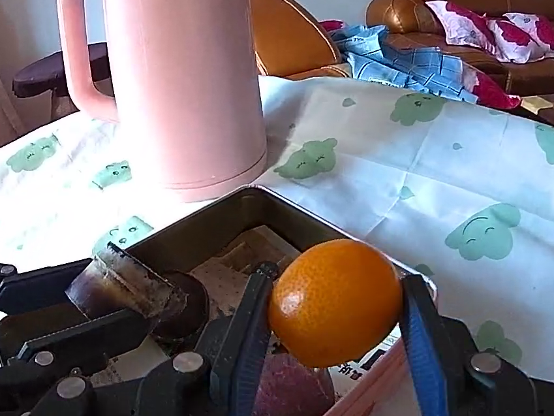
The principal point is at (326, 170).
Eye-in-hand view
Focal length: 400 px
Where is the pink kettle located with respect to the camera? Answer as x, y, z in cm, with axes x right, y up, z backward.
-11.7, 6.1, -29.8
